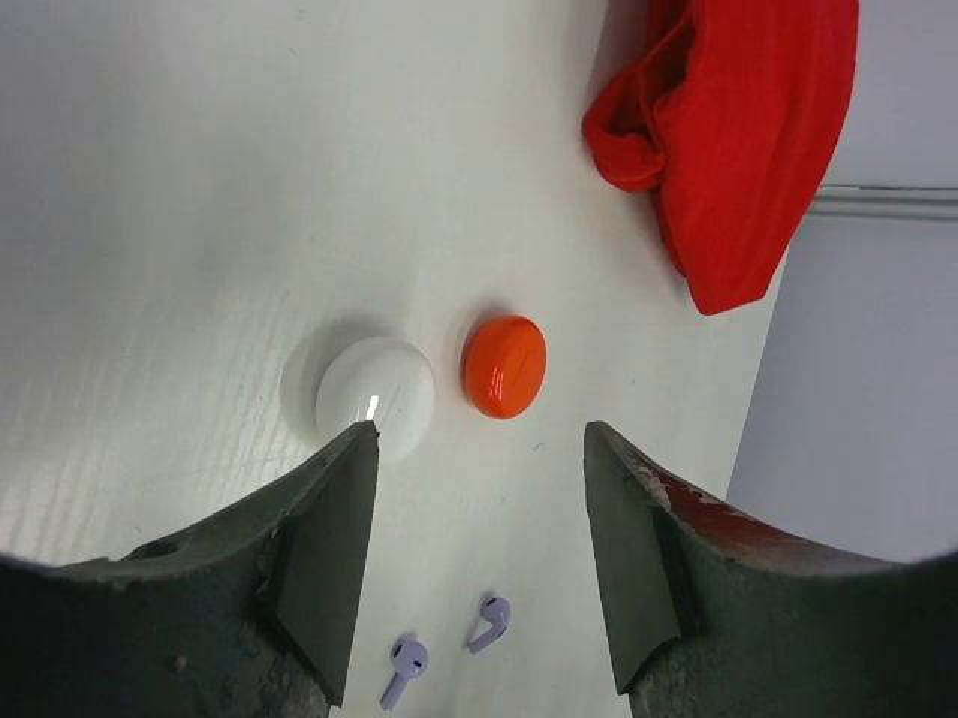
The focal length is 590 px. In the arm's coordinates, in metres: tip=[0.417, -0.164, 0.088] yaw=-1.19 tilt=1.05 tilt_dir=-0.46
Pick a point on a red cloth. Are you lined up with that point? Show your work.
Red cloth: pixel (723, 123)
Where the gripper would land, going straight down: (296, 379)
Offset right in the picture: about 0.211 m
Offset up in the picture: about 0.096 m
Picture right, in the arm's axes = (cos(yaw), sin(yaw)) = (cos(-1.19), sin(-1.19)) = (0.372, -0.928)
Picture up, in the arm's axes = (-sin(yaw), cos(yaw)) = (0.928, 0.372)
Move = offset right * picture right + offset up * picture up = 0.211 * (0.372, -0.928) + 0.096 * (0.928, 0.372) = (0.168, -0.160) m
Goal = tip + move = (0.417, -0.164) + (0.168, -0.160) = (0.585, -0.324) m
Length of the move = sqrt(0.168^2 + (-0.160)^2) = 0.232 m
Lined up (within 0.02 m)? 0.232 >= 0.02, so no
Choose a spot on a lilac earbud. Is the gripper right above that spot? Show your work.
Lilac earbud: pixel (497, 612)
Where the gripper would land, going straight down: (296, 379)
Offset right in the picture: about 0.108 m
Offset up in the picture: about -0.160 m
Picture right, in the arm's axes = (cos(yaw), sin(yaw)) = (cos(-1.19), sin(-1.19)) = (0.372, -0.928)
Picture up, in the arm's axes = (-sin(yaw), cos(yaw)) = (0.928, 0.372)
Move = offset right * picture right + offset up * picture up = 0.108 * (0.372, -0.928) + (-0.160) * (0.928, 0.372) = (-0.108, -0.160) m
Goal = tip + move = (0.417, -0.164) + (-0.108, -0.160) = (0.309, -0.324) m
Length of the move = sqrt((-0.108)^2 + (-0.160)^2) = 0.193 m
Lined up (within 0.02 m)? 0.193 >= 0.02, so no
